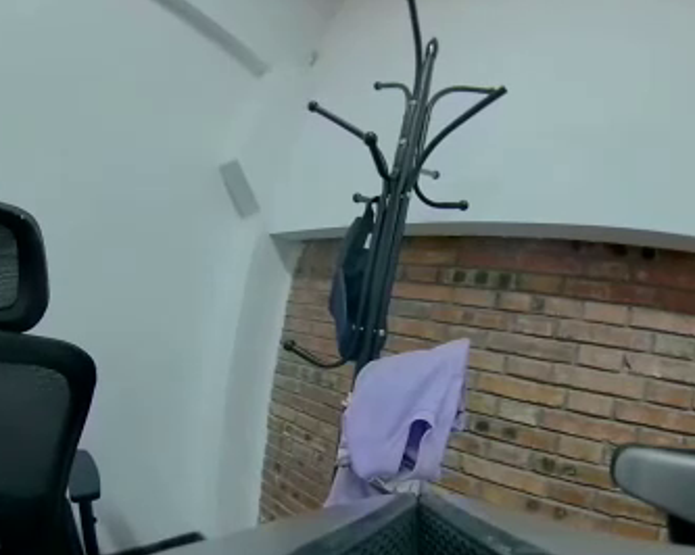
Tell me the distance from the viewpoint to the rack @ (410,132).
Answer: 22.6 inches
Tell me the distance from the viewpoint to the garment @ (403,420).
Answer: 12.4 inches
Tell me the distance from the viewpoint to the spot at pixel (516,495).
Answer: 23.5 inches
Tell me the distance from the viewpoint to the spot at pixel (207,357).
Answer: 47.3 inches
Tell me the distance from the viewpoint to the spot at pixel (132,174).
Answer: 39.9 inches
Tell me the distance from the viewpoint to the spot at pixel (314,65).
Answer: 59.4 inches
